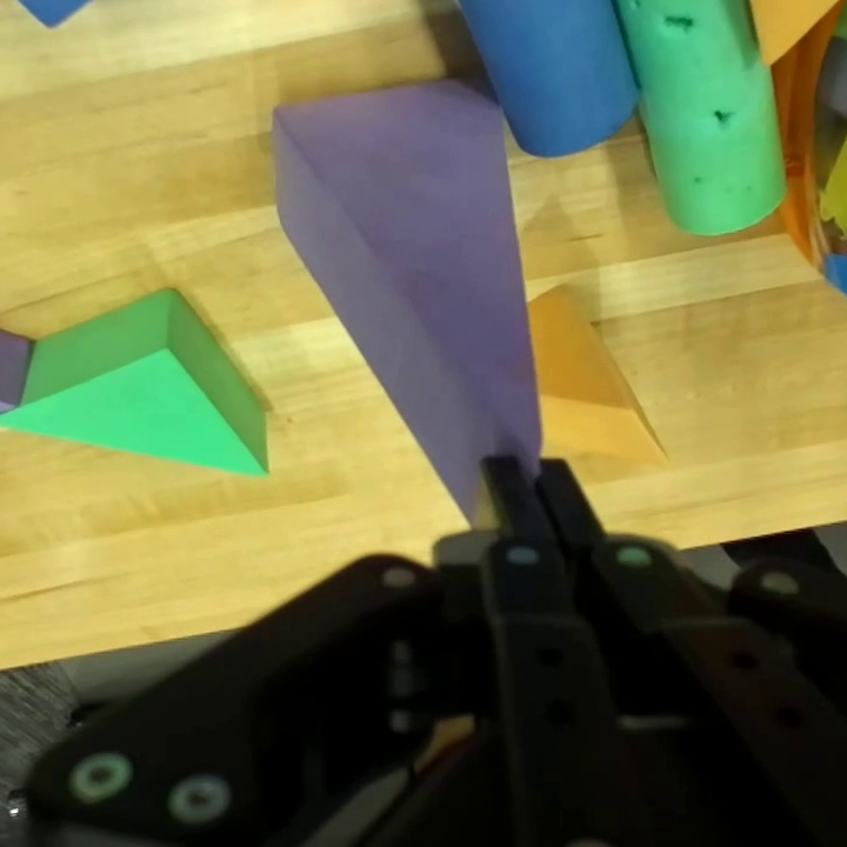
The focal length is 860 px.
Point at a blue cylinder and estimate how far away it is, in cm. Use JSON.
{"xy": [554, 75], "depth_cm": 23.6}
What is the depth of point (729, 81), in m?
0.243
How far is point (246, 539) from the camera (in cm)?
41.8
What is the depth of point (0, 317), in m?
0.312
